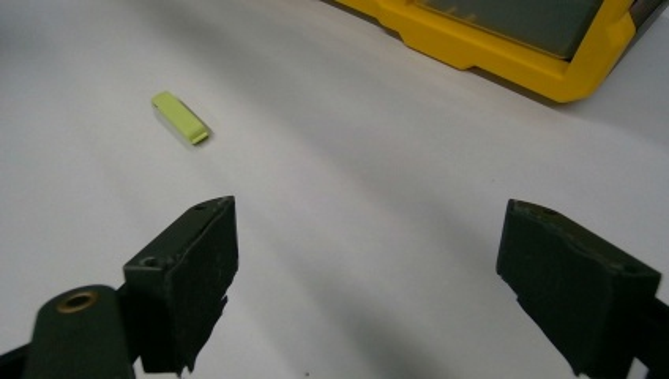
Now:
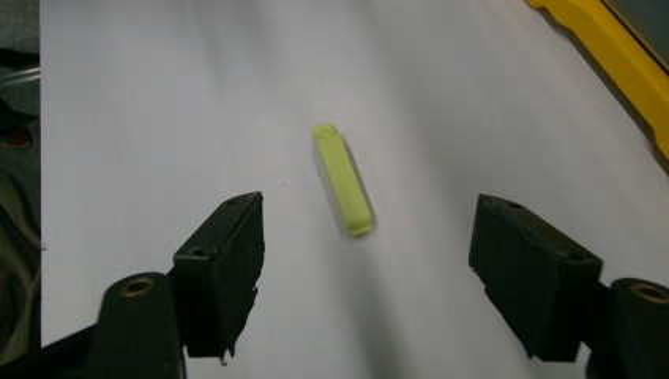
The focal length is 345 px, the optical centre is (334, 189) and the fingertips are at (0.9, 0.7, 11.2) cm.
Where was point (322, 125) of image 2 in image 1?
[157, 93]
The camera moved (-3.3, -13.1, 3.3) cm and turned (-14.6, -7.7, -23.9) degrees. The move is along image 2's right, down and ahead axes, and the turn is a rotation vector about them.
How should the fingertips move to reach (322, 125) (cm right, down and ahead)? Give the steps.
In image 1: (157, 93)
Lens distortion: small
Corrected for the turn = (157, 93) rotated by (14.6, 7.7, 23.9) degrees = (268, -64)
Shift in y = -64 - 125 = -189 px
Pixels from centre = -64 - 189 = -253 px
Depth = (focal length * move down - pixels from centre * move ahead) / shift = (345 * (-13.1) - (-253) * 3.3) / (-189) = (-4519.5 - (-834.9)) / (-189) = -3684.6 / (-189) = 19.5 cm
Right of the camera = (x - centre x) * depth / focal length = (322 - 334) * 19.5 / 345 = -0.7 cm
Down from the camera = (y - centre y) * depth / focal length = (125 - 189) * 19.5 / 345 = -3.6 cm
From the fingertips = (right, down, depth) - fingertips = (-0.7, -3.6, 19.5) - (0.9, 0.7, 11.2) = (-1.6, -4.3, 8.3) cm
Between the fingers? no
